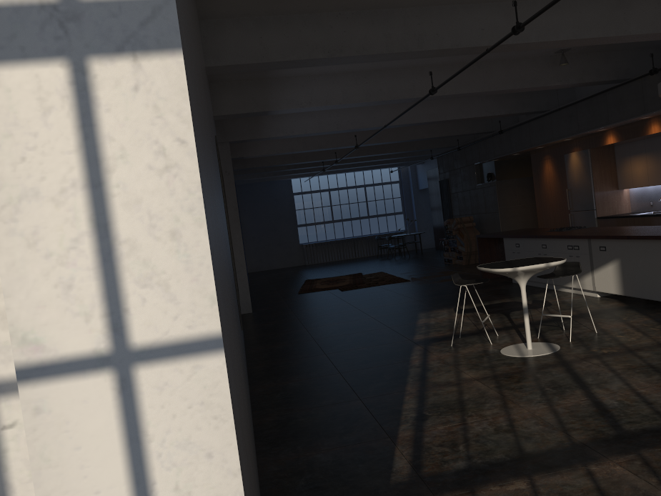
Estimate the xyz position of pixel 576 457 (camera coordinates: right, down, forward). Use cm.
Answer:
(151, 129, 381)

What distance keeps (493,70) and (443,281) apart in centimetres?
512

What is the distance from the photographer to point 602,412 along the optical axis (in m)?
4.51

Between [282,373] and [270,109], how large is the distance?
4.56 m

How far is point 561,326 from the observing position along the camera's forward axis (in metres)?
7.64

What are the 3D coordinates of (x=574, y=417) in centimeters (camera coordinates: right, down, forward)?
(177, 123, 449)

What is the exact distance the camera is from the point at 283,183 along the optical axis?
26.0 metres

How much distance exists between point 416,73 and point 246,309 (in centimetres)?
579

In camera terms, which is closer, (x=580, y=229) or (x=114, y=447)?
(x=114, y=447)

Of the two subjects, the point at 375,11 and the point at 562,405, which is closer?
the point at 562,405

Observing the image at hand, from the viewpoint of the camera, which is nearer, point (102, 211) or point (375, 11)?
point (102, 211)

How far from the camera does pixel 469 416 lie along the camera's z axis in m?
4.85

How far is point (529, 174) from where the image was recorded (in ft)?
54.2

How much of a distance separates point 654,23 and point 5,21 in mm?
8367

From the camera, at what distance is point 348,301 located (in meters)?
12.7

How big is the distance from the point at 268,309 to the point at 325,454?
28.8 feet

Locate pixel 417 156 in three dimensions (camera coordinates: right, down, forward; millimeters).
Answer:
(3204, -3347, 23150)

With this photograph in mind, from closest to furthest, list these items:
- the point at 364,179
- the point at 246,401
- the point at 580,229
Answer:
the point at 246,401, the point at 580,229, the point at 364,179

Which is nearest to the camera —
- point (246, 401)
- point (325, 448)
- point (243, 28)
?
point (246, 401)

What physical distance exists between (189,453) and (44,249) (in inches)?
20.0

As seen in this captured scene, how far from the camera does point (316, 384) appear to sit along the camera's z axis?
6.49 metres

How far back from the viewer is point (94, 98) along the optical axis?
1292 millimetres

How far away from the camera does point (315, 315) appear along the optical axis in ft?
37.3
